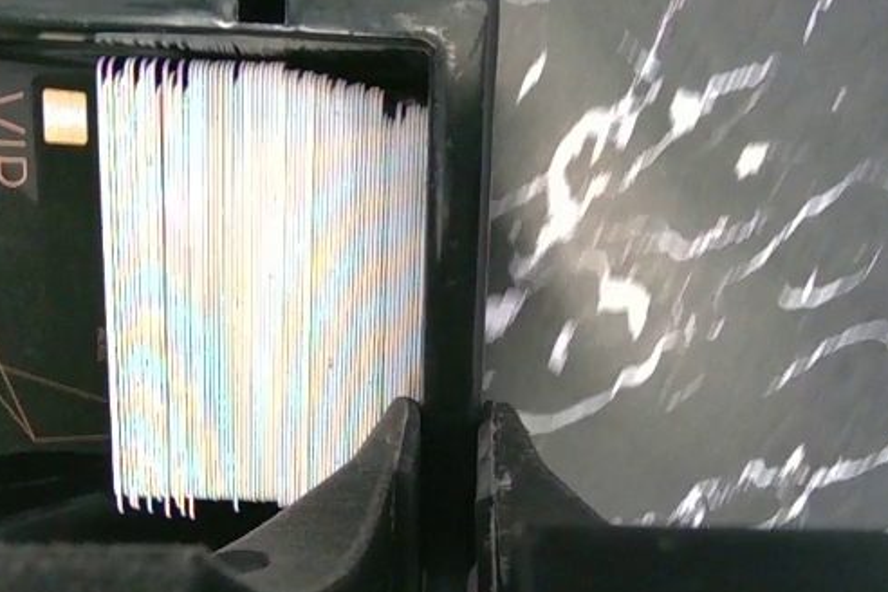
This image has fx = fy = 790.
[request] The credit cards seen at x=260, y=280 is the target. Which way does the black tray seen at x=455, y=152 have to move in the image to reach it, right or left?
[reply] Left.
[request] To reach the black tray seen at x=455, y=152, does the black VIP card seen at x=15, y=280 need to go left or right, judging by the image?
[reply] Right.
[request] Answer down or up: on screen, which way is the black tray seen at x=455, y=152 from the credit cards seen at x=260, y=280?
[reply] Up.
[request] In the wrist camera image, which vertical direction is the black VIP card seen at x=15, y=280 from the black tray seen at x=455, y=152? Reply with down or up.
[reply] Down.
